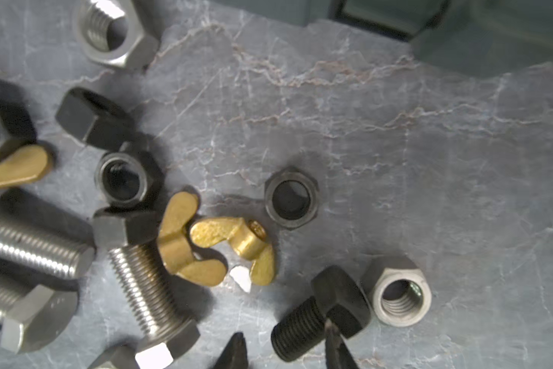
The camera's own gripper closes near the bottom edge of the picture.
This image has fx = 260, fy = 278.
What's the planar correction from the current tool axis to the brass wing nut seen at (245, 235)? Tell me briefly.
Shift 1.8 cm to the left and 3.3 cm up.
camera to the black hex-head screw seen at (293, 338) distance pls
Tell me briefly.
10.6 cm, roughly.
